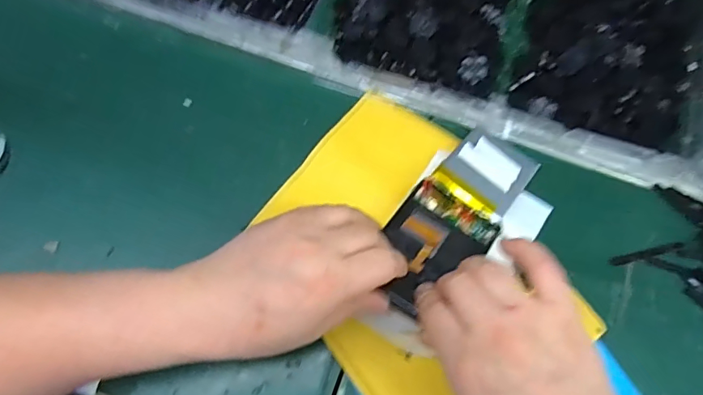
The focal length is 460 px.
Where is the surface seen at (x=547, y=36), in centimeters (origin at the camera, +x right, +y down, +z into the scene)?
(18.1, -14.8, 42.6)

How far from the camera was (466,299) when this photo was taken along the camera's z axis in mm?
265

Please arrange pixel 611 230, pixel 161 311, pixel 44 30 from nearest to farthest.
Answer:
pixel 161 311
pixel 611 230
pixel 44 30

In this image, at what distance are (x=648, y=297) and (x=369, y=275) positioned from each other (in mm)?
236

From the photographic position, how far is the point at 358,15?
390 millimetres

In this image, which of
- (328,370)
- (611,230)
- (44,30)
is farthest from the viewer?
(44,30)

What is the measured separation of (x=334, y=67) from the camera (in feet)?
1.344

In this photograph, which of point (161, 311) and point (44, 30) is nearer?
point (161, 311)

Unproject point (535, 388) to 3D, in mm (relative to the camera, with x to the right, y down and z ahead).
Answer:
(93, 96, 233)

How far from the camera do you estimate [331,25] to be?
40.6cm

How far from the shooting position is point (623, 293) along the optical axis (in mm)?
354

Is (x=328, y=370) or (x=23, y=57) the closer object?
(x=328, y=370)

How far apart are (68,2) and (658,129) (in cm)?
53.9

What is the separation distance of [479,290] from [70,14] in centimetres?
43.2

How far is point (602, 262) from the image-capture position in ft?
1.201

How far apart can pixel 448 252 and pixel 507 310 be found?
96mm

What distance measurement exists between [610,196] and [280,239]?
286 mm

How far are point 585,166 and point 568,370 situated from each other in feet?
0.696

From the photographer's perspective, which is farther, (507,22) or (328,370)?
(507,22)

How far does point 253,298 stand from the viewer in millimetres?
251

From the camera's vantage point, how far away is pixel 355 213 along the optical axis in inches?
11.96

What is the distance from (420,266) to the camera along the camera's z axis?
1.080ft

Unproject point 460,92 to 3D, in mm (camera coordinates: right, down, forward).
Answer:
(95, -91, 402)
